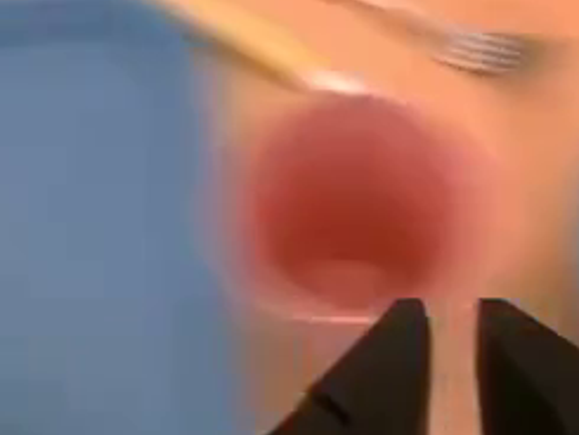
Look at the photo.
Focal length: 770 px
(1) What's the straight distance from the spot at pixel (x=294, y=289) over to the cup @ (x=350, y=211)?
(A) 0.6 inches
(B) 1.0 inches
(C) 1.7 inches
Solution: (C)
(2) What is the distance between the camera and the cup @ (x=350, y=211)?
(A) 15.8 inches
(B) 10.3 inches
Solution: (B)
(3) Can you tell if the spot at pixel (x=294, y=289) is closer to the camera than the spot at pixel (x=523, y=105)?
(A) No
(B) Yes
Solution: (B)
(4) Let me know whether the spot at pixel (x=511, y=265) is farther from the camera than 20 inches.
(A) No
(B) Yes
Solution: (A)
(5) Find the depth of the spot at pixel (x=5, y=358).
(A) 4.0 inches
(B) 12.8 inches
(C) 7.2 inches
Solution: (B)
